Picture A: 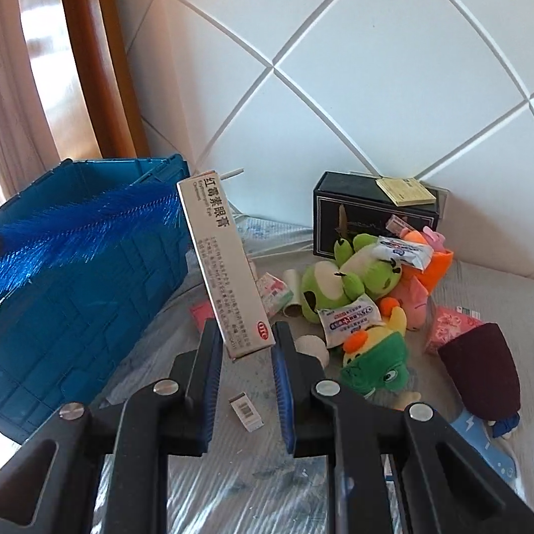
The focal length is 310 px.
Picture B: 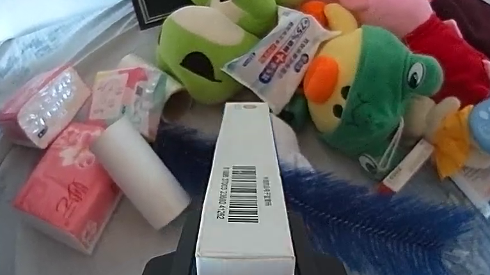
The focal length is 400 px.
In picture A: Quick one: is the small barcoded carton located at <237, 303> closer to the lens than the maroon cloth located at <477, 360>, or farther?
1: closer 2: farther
1
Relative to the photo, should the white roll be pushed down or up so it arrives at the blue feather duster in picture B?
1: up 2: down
2
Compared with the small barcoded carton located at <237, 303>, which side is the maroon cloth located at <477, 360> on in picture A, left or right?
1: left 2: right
2
